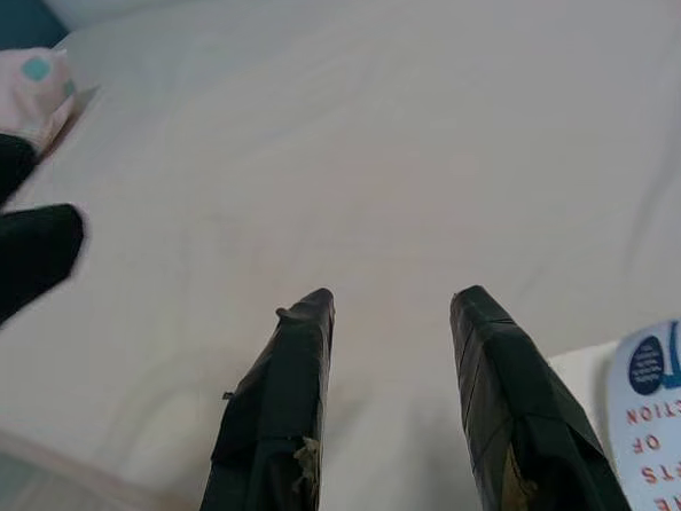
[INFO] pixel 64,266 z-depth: 12 cm
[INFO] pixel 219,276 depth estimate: 47 cm
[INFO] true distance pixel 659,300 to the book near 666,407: 8 cm
